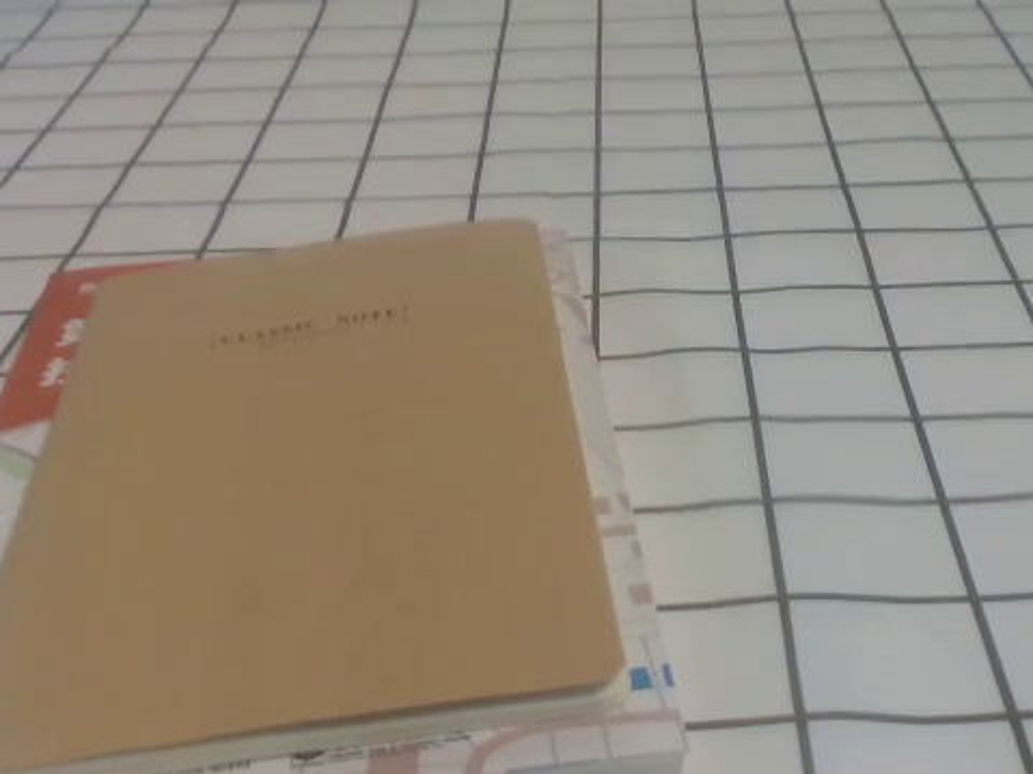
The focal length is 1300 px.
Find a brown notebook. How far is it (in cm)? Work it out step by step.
Position in the image: (307, 507)
Endpoints: (16, 532), (579, 447)
Apparent size = √((579 - 16)² + (532 - 447)²) = 569 px
True size ≈ 14.0 cm
Distance from the camera = focal length × true size / apparent size = 1300 × 14.0 / 569 = 32.0 cm
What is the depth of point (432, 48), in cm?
63.8
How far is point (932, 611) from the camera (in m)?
0.32
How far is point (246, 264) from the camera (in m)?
0.42
